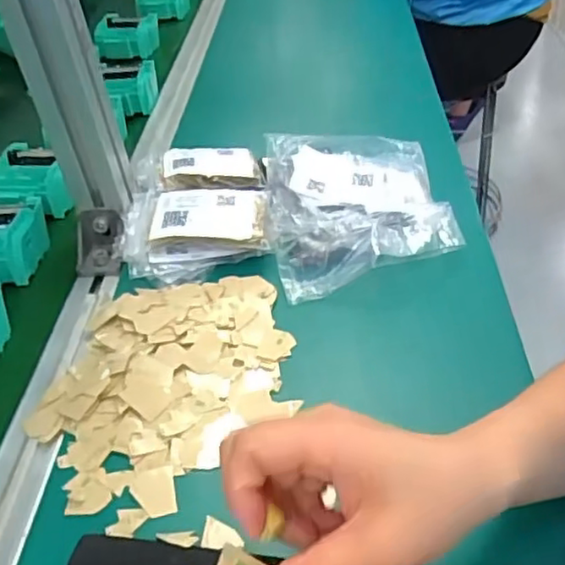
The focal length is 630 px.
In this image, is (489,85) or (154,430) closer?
(154,430)

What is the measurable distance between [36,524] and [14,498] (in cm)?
2.1

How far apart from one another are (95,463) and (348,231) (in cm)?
24.2

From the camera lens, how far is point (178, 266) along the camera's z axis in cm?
50.4

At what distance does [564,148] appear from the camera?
2.081m

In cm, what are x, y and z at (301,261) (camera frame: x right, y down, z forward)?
(1.7, -1.7, 49.5)

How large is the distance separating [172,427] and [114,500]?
52 millimetres

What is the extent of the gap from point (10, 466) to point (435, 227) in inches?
13.19

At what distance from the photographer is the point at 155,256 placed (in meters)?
0.503

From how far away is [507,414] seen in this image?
0.309 meters

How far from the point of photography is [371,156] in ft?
1.977

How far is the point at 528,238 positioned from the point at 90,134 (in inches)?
65.44

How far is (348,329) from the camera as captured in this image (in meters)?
0.461

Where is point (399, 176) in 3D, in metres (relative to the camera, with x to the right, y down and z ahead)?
(0.111, -0.099, 0.573)

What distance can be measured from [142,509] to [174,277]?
7.44 inches

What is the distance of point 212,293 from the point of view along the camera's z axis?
490 millimetres

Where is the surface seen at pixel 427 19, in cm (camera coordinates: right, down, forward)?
(28.4, -51.0, 117.5)

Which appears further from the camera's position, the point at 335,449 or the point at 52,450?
the point at 52,450

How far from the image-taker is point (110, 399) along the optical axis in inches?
16.49

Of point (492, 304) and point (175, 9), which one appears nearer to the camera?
point (492, 304)

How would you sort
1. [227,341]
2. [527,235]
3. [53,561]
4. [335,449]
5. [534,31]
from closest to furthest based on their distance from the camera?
[335,449] → [53,561] → [227,341] → [534,31] → [527,235]

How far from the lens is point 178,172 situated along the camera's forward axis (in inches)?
22.84

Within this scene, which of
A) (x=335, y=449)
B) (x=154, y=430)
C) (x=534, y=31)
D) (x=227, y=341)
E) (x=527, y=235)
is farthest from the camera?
(x=527, y=235)
